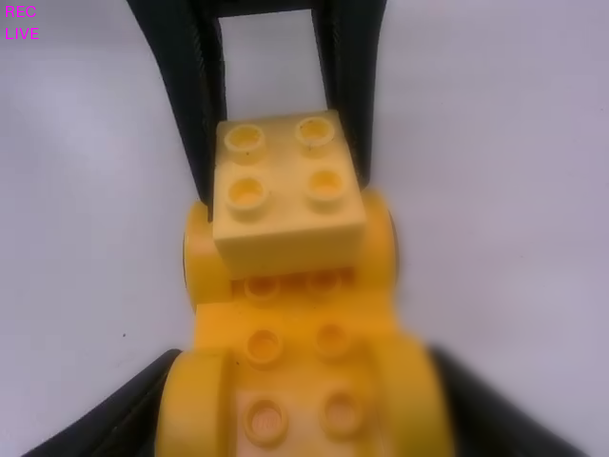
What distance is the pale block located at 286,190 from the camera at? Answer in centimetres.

8.5 centimetres.

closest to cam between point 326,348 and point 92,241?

Point 326,348.

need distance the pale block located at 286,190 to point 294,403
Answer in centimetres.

4.7 centimetres.

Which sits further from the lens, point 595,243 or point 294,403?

Point 595,243.

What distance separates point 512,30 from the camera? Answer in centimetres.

23.5 centimetres.

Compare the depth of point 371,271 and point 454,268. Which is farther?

Point 454,268.

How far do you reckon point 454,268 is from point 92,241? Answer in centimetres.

13.2 centimetres.

